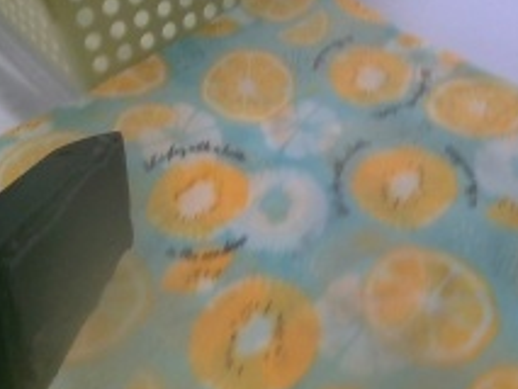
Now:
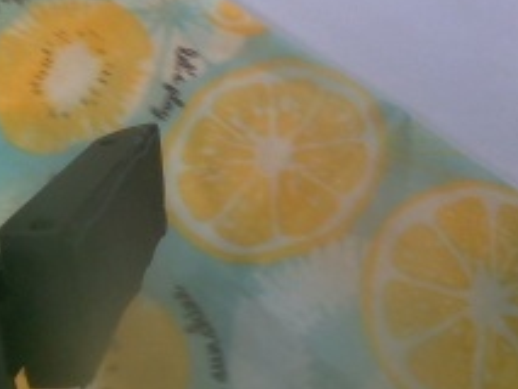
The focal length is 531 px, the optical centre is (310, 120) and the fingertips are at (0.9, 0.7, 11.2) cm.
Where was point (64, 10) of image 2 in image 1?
[361, 52]
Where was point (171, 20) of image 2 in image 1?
[417, 58]
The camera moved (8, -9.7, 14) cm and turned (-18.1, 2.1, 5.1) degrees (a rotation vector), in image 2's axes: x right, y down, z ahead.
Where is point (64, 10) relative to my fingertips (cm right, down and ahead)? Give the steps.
In image 1: (361, 52)
Lens distortion: small
Corrected for the turn = (361, 52) rotated by (18.1, -2.1, -5.1) degrees = (331, -135)
Disparity in x = 331 − 64 = 267 px
Pixels from centre = 331 − 310 = 21 px
Depth = (focal length × move right − pixels from centre × move ahead) / disparity = (531 × 8 − 21 × 14) / 267 = (4248 − 294) / 267 = 3954 / 267 = 14.8 cm
Right of the camera = (x − centre x) × depth / focal length = (64 − 310) × 14.8 / 531 = -6.9 cm
Down from the camera = (y − centre y) × depth / focal length = (10 − 120) × 14.8 / 531 = -3.1 cm
From the fingertips = (right, down, depth) − fingertips = (-6.9, -3.1, 14.8) − (0.9, 0.7, 11.2) = (-7.8, -3.8, 3.6) cm
Between the fingers? no
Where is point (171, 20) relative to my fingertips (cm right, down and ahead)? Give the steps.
In image 1: (417, 58)
Lens distortion: small
Corrected for the turn = (417, 58) rotated by (18.1, -2.1, -5.1) degrees = (392, -133)
Disparity in x = 392 − 171 = 221 px
Pixels from centre = 392 − 310 = 82 px
Depth = (focal length × move right − pixels from centre × move ahead) / disparity = (531 × 8 − 82 × 14) / 221 = (4248 − 1148) / 221 = 3100 / 221 = 14.0 cm
Right of the camera = (x − centre x) × depth / focal length = (171 − 310) × 14.0 / 531 = -3.7 cm
Down from the camera = (y − centre y) × depth / focal length = (20 − 120) × 14.0 / 531 = -2.6 cm
From the fingertips = (right, down, depth) − fingertips = (-3.7, -2.6, 14.0) − (0.9, 0.7, 11.2) = (-4.6, -3.3, 2.8) cm
Between the fingers? no
